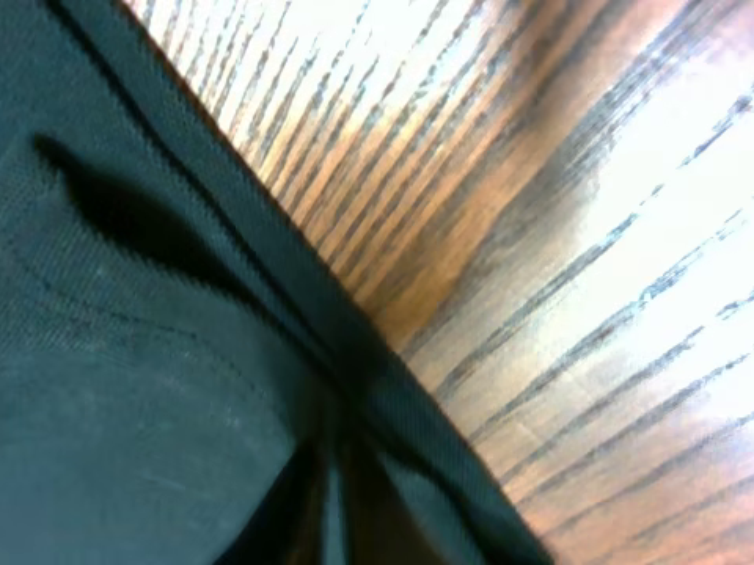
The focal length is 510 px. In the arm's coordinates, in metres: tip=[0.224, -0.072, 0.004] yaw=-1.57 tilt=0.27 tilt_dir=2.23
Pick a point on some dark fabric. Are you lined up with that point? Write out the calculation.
Dark fabric: pixel (121, 375)
Going straight down, the gripper lands at: (342, 422)
Error right in the picture: about -0.049 m
Error up in the picture: about 0.001 m
Picture right, in the arm's axes = (cos(yaw), sin(yaw)) = (cos(-1.57), sin(-1.57)) = (0.001, -1.000)
Picture up, in the arm's axes = (-sin(yaw), cos(yaw)) = (1.000, 0.001)
Move = error right * picture right + error up * picture up = -0.049 * (0.001, -1.000) + 0.001 * (1.000, 0.001) = (0.001, 0.049) m
Target = tip + move = (0.224, -0.072) + (0.001, 0.049) = (0.225, -0.023) m
Distance to move = sqrt(0.001^2 + 0.049^2) = 0.049 m
Lined up (within 0.02 m)? 0.049 >= 0.02, so no
